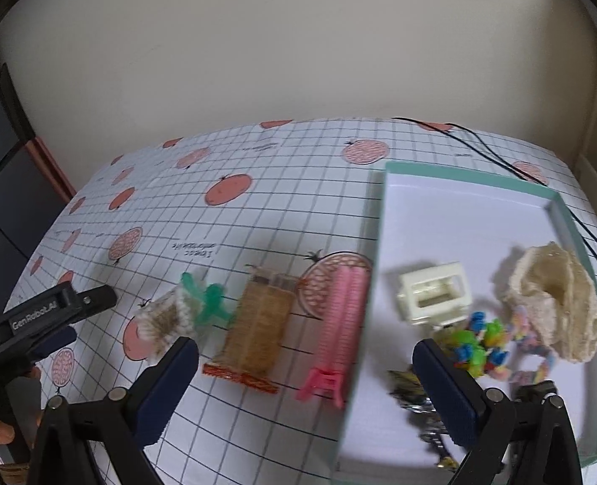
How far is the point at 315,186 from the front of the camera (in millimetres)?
309

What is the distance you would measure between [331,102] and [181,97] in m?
0.367

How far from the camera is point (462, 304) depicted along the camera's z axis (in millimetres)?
149

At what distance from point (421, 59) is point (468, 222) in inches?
12.45

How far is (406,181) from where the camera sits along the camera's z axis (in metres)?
0.267

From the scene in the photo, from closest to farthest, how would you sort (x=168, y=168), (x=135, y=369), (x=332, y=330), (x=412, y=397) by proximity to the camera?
(x=412, y=397), (x=332, y=330), (x=135, y=369), (x=168, y=168)

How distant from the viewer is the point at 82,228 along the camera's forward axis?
43.0cm

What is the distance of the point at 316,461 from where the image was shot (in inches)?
4.94

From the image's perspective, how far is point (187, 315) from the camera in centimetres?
18.9

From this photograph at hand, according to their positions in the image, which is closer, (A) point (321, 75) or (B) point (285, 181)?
(B) point (285, 181)

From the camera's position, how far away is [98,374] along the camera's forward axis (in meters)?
0.196

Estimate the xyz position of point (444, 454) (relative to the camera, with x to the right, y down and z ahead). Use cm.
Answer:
(8.8, 12.5, 9.6)

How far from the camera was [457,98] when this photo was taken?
34.6cm

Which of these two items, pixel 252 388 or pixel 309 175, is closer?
pixel 252 388

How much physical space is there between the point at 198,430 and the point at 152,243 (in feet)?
0.822

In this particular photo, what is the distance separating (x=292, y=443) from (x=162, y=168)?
529 millimetres

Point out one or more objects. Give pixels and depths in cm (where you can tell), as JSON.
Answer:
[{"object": "green plastic clip", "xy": [208, 299], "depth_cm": 21.6}, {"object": "teal tray", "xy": [377, 236]}, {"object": "black cable", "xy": [488, 155]}, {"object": "cream plastic buckle", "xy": [433, 297], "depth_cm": 16.2}, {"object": "pink comb", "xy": [343, 324], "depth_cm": 16.7}]

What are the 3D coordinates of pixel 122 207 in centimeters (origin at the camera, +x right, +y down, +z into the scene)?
(-34.4, -7.6, 41.8)
